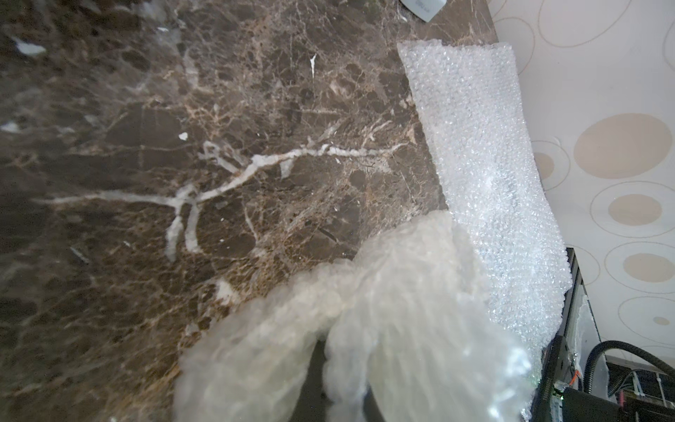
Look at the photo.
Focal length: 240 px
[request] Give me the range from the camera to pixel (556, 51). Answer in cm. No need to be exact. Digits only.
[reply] 40
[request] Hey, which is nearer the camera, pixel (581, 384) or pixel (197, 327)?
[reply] pixel (197, 327)
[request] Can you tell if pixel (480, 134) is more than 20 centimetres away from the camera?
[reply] yes
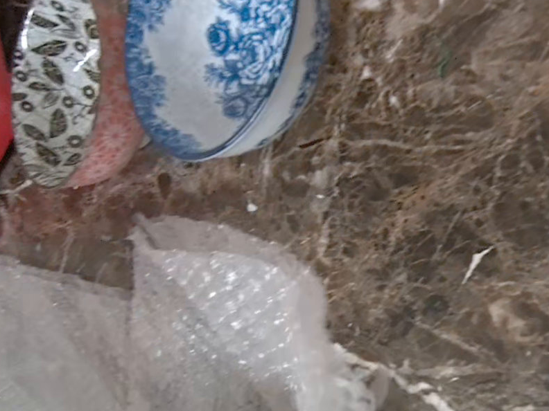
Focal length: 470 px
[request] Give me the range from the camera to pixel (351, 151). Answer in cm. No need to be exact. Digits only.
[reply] 23
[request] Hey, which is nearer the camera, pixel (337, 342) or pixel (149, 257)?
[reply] pixel (337, 342)
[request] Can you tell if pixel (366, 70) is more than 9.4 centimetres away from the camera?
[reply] yes
